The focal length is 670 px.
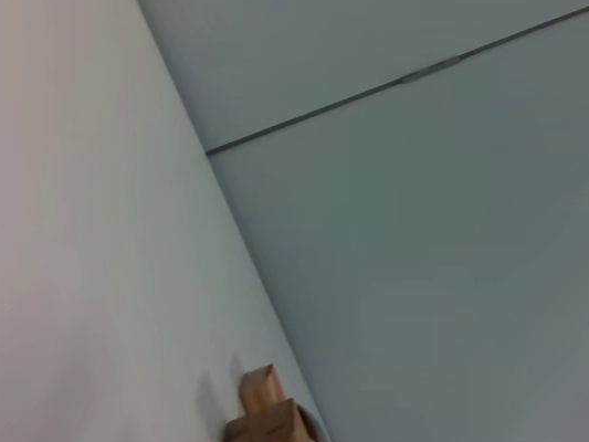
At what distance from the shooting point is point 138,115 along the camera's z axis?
0.340m

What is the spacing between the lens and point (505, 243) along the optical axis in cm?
55.6

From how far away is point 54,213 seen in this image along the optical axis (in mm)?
189

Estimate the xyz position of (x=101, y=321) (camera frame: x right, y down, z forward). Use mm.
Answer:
(-54, 28, 192)

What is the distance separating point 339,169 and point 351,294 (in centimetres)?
11.0

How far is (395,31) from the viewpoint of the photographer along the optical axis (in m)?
0.494

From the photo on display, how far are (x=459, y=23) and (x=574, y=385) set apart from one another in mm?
334

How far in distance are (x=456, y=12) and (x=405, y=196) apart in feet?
0.474

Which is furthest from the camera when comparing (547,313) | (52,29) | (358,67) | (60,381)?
(547,313)

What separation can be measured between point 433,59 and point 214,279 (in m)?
0.250

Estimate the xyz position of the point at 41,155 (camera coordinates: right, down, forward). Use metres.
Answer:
(-0.072, -0.019, 0.195)

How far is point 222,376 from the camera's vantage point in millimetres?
306

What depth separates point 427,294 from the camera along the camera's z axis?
569 millimetres

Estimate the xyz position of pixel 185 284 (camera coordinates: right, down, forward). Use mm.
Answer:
(-49, 28, 302)

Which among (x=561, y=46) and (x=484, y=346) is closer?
(x=561, y=46)

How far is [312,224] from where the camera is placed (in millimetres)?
546

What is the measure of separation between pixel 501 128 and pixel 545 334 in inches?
7.42

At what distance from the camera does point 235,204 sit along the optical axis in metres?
0.537

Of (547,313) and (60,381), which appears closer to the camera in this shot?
(60,381)

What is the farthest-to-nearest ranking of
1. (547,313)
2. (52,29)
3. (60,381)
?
1. (547,313)
2. (52,29)
3. (60,381)

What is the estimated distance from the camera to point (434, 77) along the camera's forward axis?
509 millimetres

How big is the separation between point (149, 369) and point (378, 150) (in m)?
0.346

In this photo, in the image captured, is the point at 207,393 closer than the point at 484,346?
Yes
